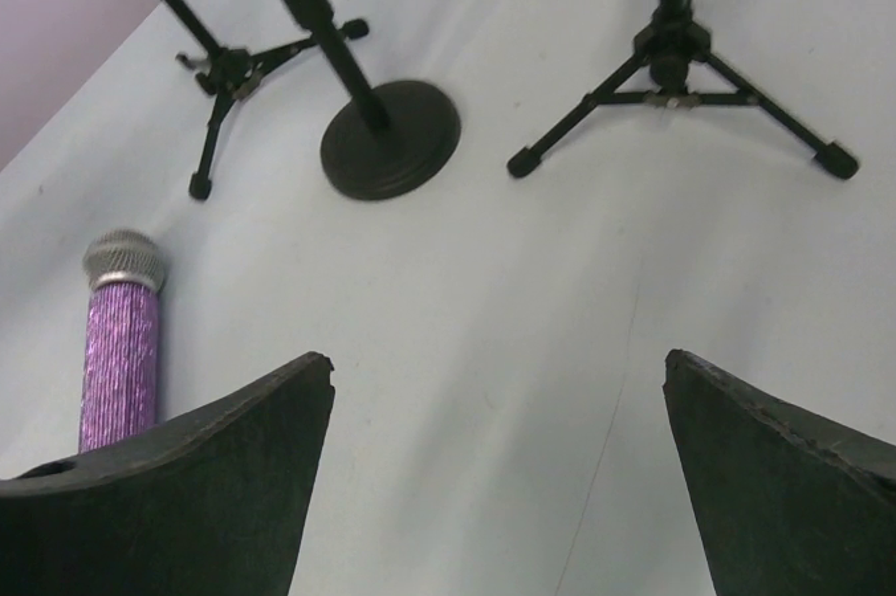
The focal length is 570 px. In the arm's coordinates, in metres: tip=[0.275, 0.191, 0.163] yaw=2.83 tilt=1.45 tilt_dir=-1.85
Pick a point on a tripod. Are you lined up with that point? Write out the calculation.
Tripod: pixel (671, 41)
Spot straight below the gripper: (594, 496)
Error right in the image ≈ 0.075 m
Error up in the image ≈ 0.221 m
Image right, in the arm's axes = (cos(yaw), sin(yaw)) = (cos(2.83), sin(2.83)) = (-0.952, 0.307)
Image up, in the arm's axes = (-sin(yaw), cos(yaw)) = (-0.307, -0.952)
Move = error right · image right + error up · image up = 0.075 · (-0.952, 0.307) + 0.221 · (-0.307, -0.952) = (-0.139, -0.187) m
Goal = tip + move = (0.275, 0.191) + (-0.139, -0.187) = (0.136, 0.004) m
Distance to move = √((-0.139)² + (-0.187)²) = 0.233 m
Lined up (within 0.02 m)? 0.233 ≥ 0.02, so no
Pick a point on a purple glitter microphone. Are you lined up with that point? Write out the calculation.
Purple glitter microphone: pixel (125, 264)
Spot straight below the gripper: (594, 496)
Error right in the image ≈ -0.300 m
Error up in the image ≈ 0.164 m
Image right, in the arm's axes = (cos(yaw), sin(yaw)) = (cos(2.83), sin(2.83)) = (-0.952, 0.307)
Image up, in the arm's axes = (-sin(yaw), cos(yaw)) = (-0.307, -0.952)
Move = error right · image right + error up · image up = -0.300 · (-0.952, 0.307) + 0.164 · (-0.307, -0.952) = (0.235, -0.248) m
Goal = tip + move = (0.275, 0.191) + (0.235, -0.248) = (0.510, -0.057) m
Distance to move = √(0.235² + (-0.248)²) = 0.342 m
Lined up (within 0.02 m)? 0.342 ≥ 0.02, so no
